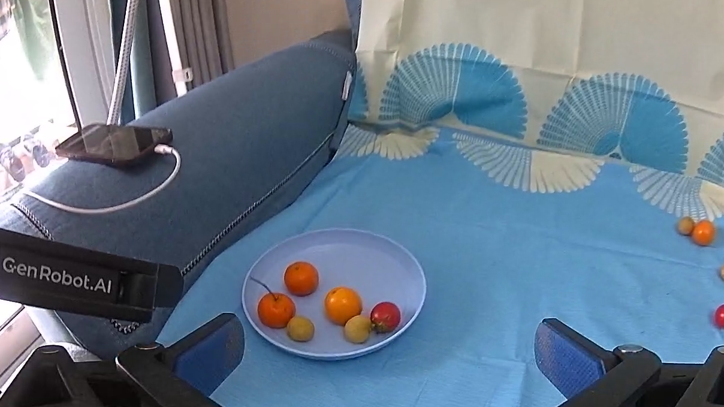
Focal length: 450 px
Operator: Assuming x increases rightward, does the phone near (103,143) have a smaller x-coordinate than the image's centre pixel?
Robot: yes
Operator: With the camera turning leftward, would whatever is at the centre of the current view leave the shot earlier or later than the phone?
Robot: earlier
